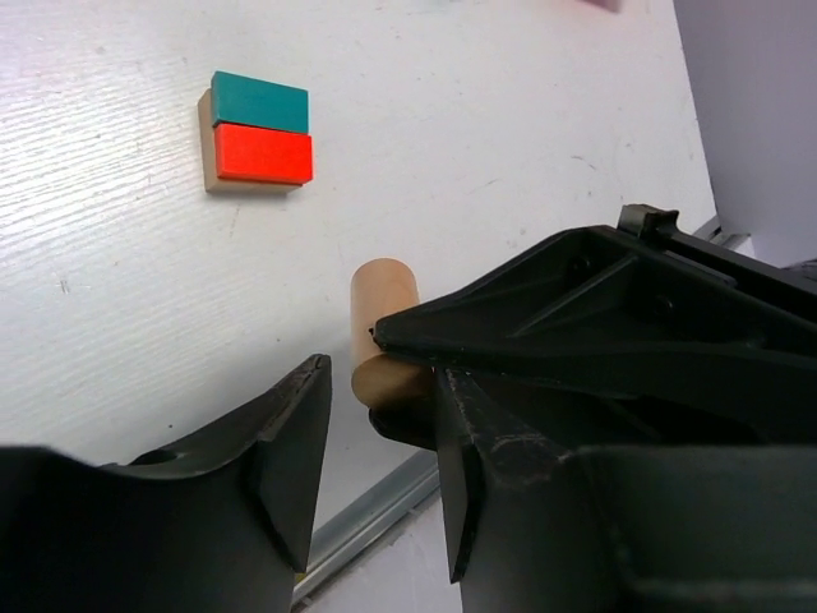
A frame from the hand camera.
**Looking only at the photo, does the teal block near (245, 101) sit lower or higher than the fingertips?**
Higher.

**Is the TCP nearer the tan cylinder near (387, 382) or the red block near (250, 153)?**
The tan cylinder.

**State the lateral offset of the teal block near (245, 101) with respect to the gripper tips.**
Left: 7.5 centimetres.

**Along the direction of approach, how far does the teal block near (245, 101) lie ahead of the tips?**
16.6 centimetres.

